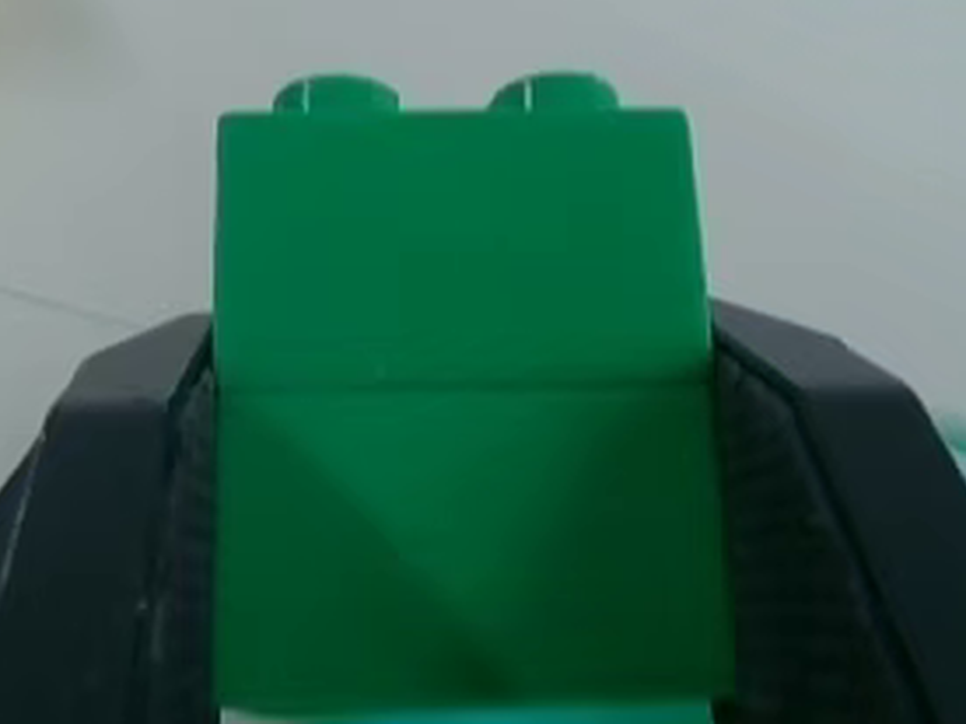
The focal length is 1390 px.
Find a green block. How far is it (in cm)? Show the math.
Position in the image: (467, 407)
Opposite edges: (472, 110), (472, 704)
Size in pixels = 704 - 110 = 594 px
Actual size ≈ 3.8 cm
Distance from the camera = focal length * actual size / size in pixels = 1390 * 3.8 / 594 = 8.9 cm
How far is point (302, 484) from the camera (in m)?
0.087
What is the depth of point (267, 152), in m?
0.092
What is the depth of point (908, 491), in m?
0.069
